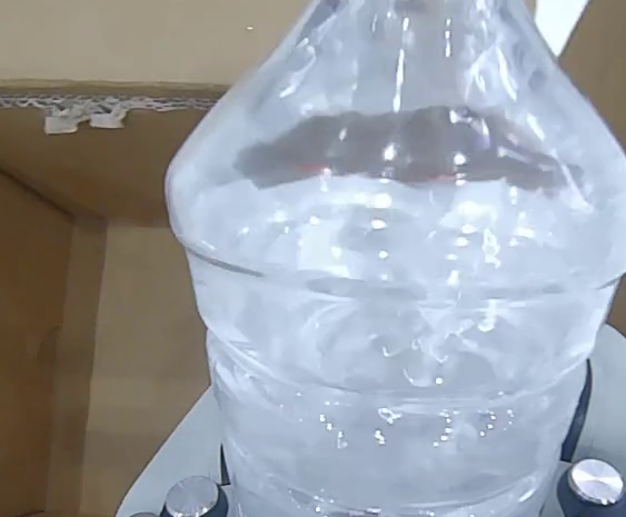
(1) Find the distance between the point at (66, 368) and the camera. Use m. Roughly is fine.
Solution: About 0.41 m.
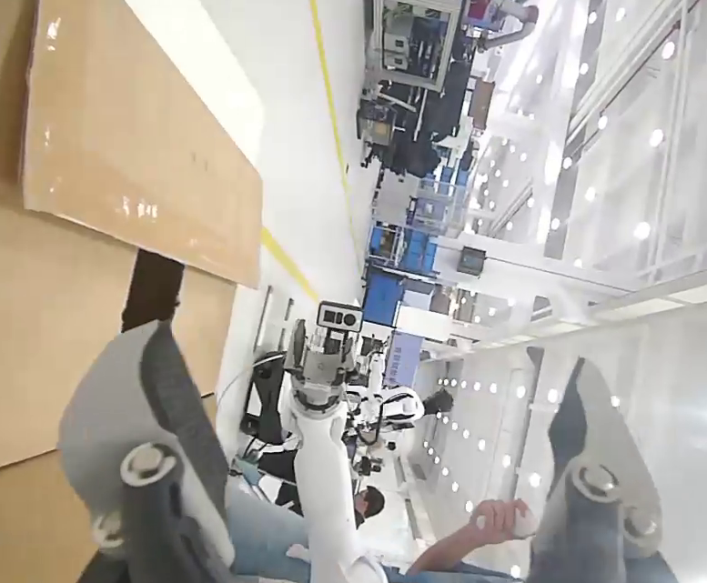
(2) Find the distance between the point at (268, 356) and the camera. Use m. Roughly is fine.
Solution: About 3.44 m.
